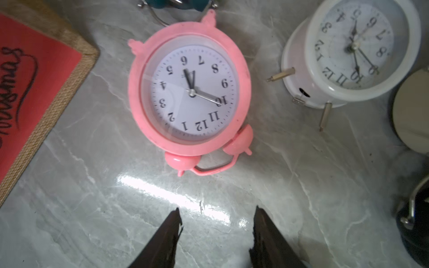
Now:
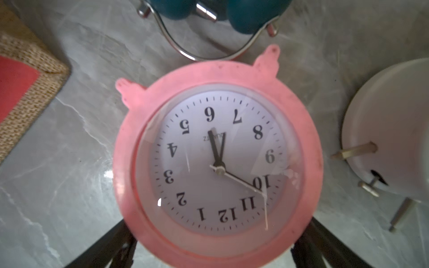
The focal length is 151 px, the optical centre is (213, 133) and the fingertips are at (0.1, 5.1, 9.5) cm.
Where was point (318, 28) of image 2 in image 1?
[255, 4]
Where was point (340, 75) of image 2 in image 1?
[275, 32]
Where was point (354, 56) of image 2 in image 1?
[282, 19]
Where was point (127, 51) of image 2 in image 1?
[133, 36]
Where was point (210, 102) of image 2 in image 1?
[184, 53]
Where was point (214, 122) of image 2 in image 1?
[187, 65]
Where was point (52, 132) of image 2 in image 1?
[89, 94]
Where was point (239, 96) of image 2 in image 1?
[200, 47]
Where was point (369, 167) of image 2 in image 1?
[297, 86]
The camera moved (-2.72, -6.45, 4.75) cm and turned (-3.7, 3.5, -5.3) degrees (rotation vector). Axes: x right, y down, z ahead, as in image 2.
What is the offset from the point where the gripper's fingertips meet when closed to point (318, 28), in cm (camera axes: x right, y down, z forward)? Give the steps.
Match in image 1: (255, 4)
Lens distortion: small
Without the rotation = (255, 4) rotated by (3.7, -3.5, 5.3) degrees = (260, -7)
Disparity in x = 260 - 318 = -58 px
Pixels from centre = 260 - 213 = 47 px
Depth = (focal length * move right - pixels from centre * move ahead) / disparity = (151 * (-2.72) - 47 * 4.75) / (-58) = (-410.72 - 223.25) / (-58) = -633.97 / (-58) = 10.9 cm
Right of the camera ~ 7.6 cm
Down from the camera ~ -7.1 cm
Offset = (right, down, depth) - fingertips = (7.6, -7.1, 10.9) - (0.1, 5.1, 9.5) = (7.5, -12.2, 1.4) cm
If I closed now, would that point be between the fingertips? no
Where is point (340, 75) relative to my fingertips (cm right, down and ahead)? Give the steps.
Match in image 1: (275, 32)
Lens distortion: small
Without the rotation = (275, 32) rotated by (3.7, -3.5, 5.3) degrees = (277, 26)
Disparity in x = 277 - 340 = -63 px
Pixels from centre = 277 - 213 = 64 px
Depth = (focal length * move right - pixels from centre * move ahead) / disparity = (151 * (-2.72) - 64 * 4.75) / (-63) = (-410.72 - 304) / (-63) = -714.72 / (-63) = 11.3 cm
Right of the camera ~ 9.6 cm
Down from the camera ~ -4.0 cm
Offset = (right, down, depth) - fingertips = (9.6, -4.0, 11.3) - (0.1, 5.1, 9.5) = (9.5, -9.1, 1.8) cm
If I closed now, would that point be between the fingertips? no
